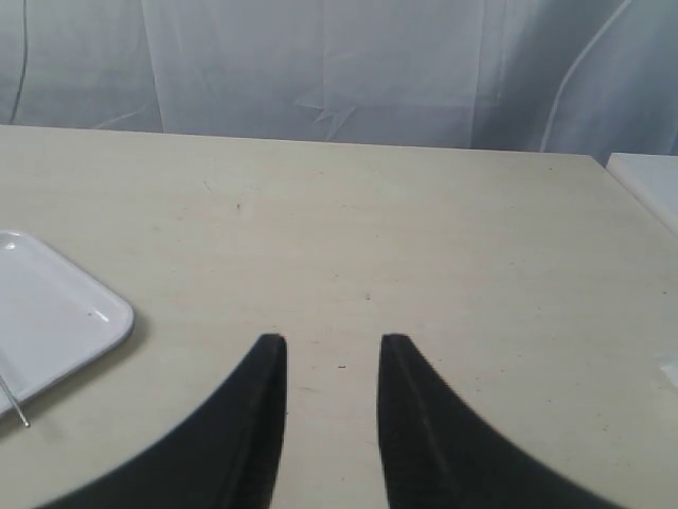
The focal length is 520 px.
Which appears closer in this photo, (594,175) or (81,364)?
(81,364)

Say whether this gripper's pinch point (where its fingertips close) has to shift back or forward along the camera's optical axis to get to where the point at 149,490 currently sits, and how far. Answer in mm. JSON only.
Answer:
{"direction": "back", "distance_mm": 59}

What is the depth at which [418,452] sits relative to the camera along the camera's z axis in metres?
0.079

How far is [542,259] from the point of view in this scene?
47.2 centimetres

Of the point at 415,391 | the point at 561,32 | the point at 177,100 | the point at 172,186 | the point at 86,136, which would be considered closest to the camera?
the point at 415,391

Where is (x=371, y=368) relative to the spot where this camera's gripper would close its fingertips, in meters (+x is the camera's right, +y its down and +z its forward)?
(0.023, 0.060, 0.234)

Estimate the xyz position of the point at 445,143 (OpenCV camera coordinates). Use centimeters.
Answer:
(16.5, -13.6, 80.0)

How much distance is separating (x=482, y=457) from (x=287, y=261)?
38.5 cm

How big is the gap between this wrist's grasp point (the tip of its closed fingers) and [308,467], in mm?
199

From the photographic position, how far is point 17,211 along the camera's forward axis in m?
0.498

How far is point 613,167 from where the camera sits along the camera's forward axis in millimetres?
634

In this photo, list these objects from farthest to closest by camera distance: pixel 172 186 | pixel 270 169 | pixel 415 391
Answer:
1. pixel 270 169
2. pixel 172 186
3. pixel 415 391

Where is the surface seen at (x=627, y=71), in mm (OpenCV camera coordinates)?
(405, -225, 737)

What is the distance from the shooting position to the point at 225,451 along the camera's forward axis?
0.234ft

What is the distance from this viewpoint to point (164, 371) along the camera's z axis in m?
0.343

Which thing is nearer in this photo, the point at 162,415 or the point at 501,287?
the point at 162,415

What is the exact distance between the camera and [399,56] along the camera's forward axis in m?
0.725

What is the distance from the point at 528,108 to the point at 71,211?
2.033 ft

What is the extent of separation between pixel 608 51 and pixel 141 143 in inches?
24.90

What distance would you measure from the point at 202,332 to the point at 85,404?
0.281 ft

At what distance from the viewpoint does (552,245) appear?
493 millimetres

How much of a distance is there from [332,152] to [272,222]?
17.9cm

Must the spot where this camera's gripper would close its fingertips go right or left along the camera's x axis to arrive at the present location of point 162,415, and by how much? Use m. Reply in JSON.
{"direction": "left", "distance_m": 0.104}

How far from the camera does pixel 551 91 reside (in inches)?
29.83

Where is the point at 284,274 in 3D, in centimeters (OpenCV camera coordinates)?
(-4.4, 3.5, 43.6)

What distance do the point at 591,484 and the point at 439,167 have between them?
0.400 m

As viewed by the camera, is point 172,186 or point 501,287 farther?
point 172,186
